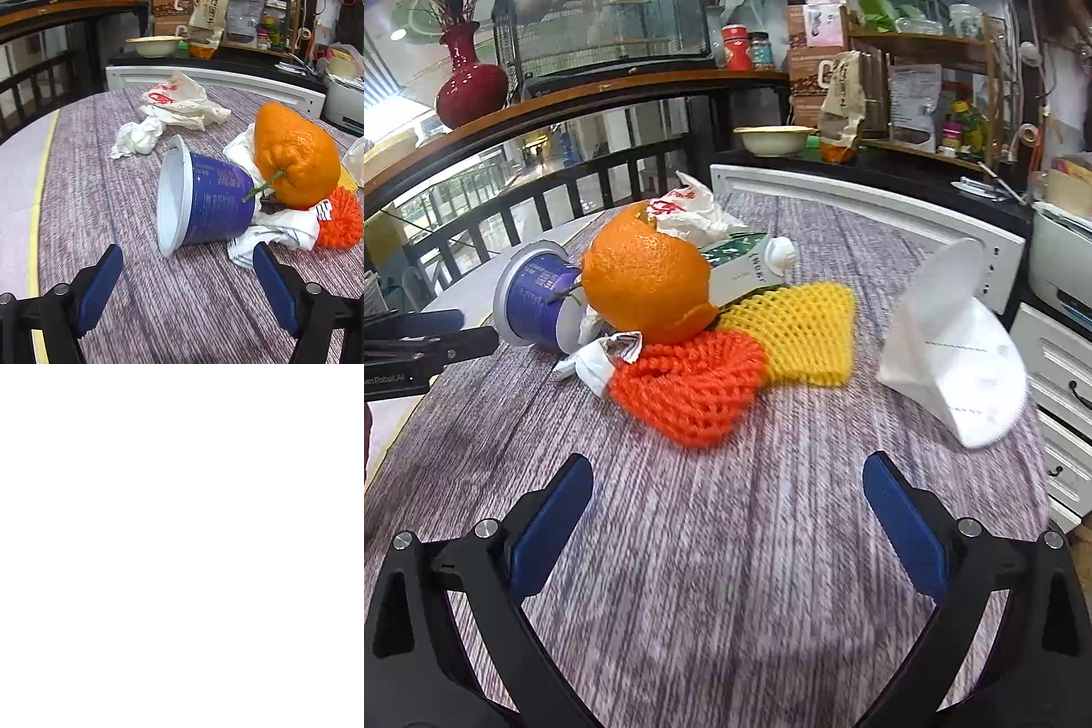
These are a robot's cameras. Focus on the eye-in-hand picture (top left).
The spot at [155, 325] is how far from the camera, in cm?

13.2 centimeters

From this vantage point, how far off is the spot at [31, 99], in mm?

989 millimeters

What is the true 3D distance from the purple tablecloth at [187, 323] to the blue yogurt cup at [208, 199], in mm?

93 millimeters

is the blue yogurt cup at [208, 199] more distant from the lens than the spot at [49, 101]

no

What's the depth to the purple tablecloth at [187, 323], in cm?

13.4 centimeters

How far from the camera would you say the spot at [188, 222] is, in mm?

132 millimeters

